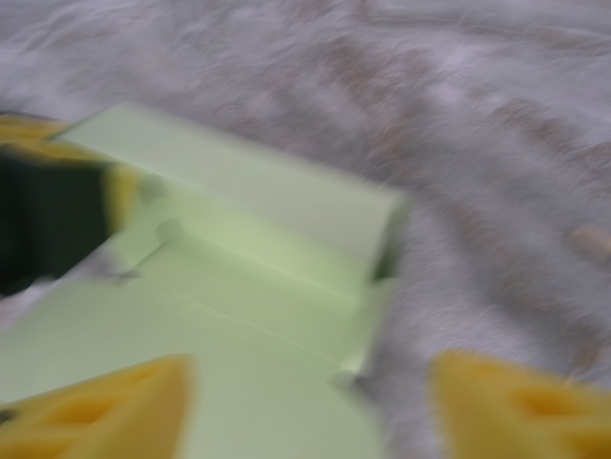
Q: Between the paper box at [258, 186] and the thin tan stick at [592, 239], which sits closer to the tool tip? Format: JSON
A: {"result": "paper box"}
